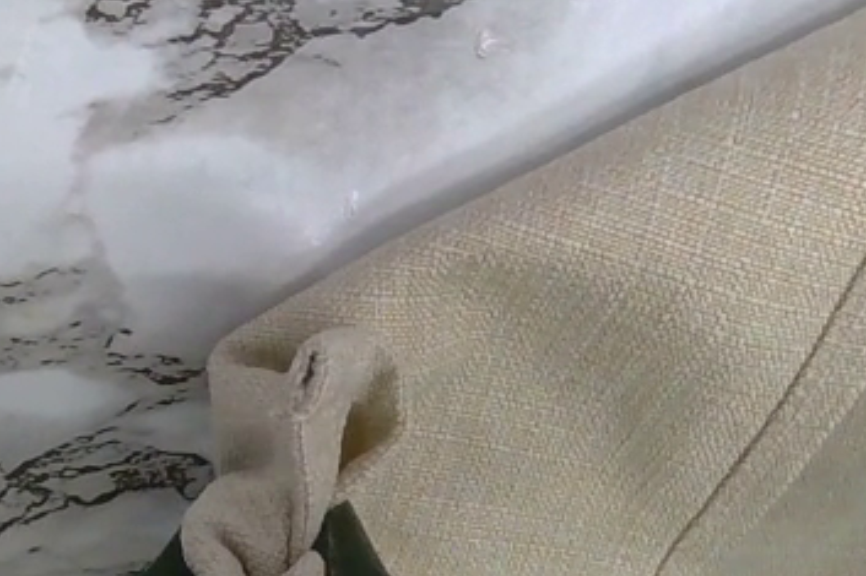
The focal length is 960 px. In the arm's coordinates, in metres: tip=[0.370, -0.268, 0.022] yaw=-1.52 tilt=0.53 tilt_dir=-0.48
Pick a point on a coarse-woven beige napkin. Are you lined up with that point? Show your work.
Coarse-woven beige napkin: at (720, 408)
Where the gripper would land: (273, 504)
Offset right in the picture: about 0.075 m
Offset up in the picture: about 0.010 m
Picture right, in the arm's axes = (cos(yaw), sin(yaw)) = (cos(-1.52), sin(-1.52)) = (0.051, -0.999)
Picture up, in the arm's axes = (-sin(yaw), cos(yaw)) = (0.999, 0.051)
Move = offset right * picture right + offset up * picture up = 0.075 * (0.051, -0.999) + 0.010 * (0.999, 0.051) = (0.014, -0.074) m
Goal = tip + move = (0.370, -0.268) + (0.014, -0.074) = (0.384, -0.342) m
Length of the move = sqrt(0.014^2 + (-0.074)^2) = 0.075 m
Lined up (within 0.02 m)? 0.075 >= 0.02, so no
